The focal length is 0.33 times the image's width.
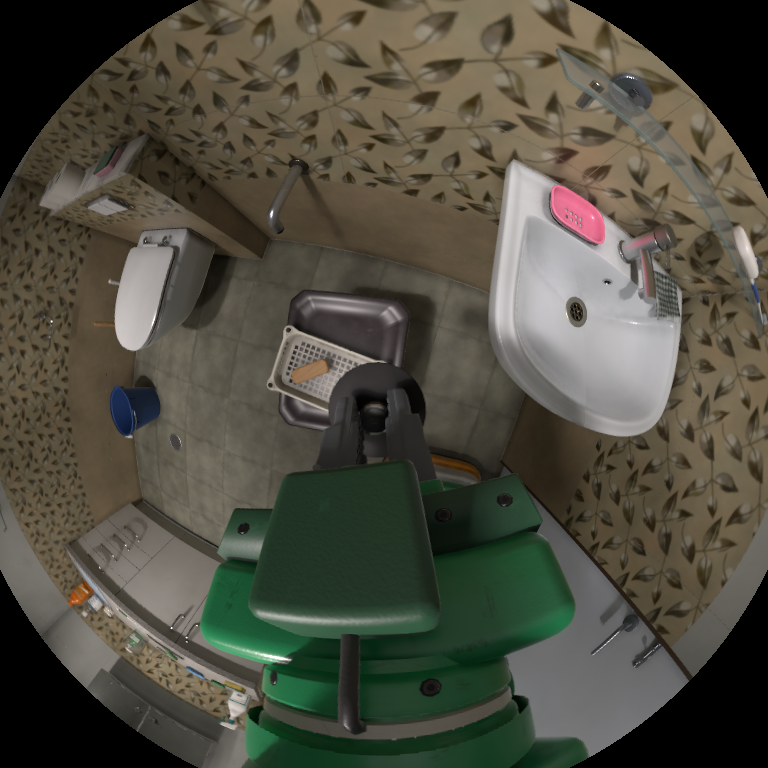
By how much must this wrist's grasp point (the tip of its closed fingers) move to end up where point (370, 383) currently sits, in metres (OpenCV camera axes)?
(-0.003, -0.018, 0.006)

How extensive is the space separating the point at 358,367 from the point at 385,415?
0.04 metres

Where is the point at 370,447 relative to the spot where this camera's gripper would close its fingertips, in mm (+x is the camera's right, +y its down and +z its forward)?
(-4, 26, 12)

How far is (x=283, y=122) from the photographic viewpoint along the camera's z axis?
0.914ft

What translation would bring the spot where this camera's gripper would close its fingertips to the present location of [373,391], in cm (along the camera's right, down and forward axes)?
(-0.1, -1.2, 0.6)

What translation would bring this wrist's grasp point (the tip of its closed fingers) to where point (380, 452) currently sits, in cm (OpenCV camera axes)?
(0.3, 2.9, 1.4)

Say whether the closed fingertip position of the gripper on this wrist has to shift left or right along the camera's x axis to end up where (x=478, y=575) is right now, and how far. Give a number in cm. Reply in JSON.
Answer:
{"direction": "right", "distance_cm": 2.7}

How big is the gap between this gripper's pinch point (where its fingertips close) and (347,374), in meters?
0.03

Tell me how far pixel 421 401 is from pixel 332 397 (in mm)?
59

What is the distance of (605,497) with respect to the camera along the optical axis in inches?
18.74

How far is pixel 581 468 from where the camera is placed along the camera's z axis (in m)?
0.61

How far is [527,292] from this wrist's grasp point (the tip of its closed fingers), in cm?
43.0

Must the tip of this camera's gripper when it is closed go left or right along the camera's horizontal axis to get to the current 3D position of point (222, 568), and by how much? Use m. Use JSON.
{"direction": "left", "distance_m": 0.040}

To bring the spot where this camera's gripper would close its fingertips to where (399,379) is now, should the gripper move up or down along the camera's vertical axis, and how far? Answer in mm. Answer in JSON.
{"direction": "up", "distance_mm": 20}

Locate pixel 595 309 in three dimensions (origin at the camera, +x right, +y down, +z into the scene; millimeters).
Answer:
(500, -176, 445)

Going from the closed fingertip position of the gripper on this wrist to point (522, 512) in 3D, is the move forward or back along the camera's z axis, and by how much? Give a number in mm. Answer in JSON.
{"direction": "back", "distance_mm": 102}

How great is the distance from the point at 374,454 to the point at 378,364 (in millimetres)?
61

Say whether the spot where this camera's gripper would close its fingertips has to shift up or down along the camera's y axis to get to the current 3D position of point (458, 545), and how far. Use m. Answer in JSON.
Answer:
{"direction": "down", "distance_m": 0.022}

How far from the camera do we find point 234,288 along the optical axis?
3.455ft

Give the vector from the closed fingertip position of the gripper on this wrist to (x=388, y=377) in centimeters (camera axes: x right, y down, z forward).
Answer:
(0.8, -2.1, 0.7)
